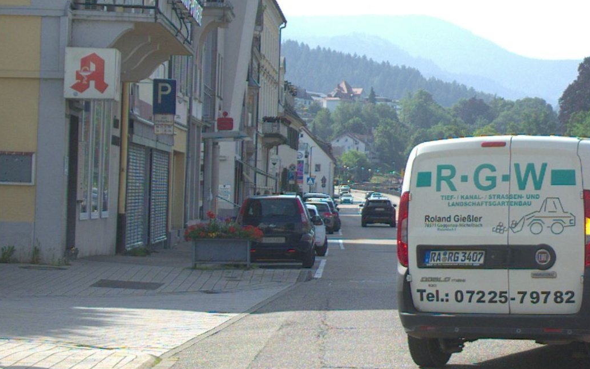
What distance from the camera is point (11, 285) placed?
25659 mm

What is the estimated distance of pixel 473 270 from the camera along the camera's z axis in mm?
14856

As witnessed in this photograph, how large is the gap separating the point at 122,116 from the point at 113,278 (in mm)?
9275

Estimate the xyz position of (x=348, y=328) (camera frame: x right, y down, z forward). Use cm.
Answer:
(55, 145, 1994)

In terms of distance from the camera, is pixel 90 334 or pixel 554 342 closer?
pixel 554 342

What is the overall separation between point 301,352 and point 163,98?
92.6 feet

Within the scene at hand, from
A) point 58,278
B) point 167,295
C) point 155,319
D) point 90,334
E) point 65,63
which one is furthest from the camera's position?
point 65,63

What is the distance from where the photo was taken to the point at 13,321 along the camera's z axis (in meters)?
20.5

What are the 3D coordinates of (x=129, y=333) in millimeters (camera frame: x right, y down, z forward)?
(-1633, 1467, 19547)

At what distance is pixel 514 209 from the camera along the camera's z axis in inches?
581

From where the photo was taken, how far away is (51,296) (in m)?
24.1

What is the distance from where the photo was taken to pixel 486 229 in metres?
14.8

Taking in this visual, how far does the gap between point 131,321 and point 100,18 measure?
12.0 metres

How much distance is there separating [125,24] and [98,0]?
117cm

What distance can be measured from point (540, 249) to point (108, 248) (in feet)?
71.7

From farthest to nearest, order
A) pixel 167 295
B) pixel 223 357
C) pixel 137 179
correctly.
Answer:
pixel 137 179, pixel 167 295, pixel 223 357

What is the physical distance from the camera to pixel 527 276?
48.2 feet

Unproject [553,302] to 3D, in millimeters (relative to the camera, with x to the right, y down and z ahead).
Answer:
(1933, 875, 14631)

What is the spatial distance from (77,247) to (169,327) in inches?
458

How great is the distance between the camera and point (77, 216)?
1245 inches

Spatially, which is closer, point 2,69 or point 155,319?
point 155,319

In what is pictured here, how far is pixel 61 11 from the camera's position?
3166 centimetres

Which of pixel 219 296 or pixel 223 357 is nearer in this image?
pixel 223 357
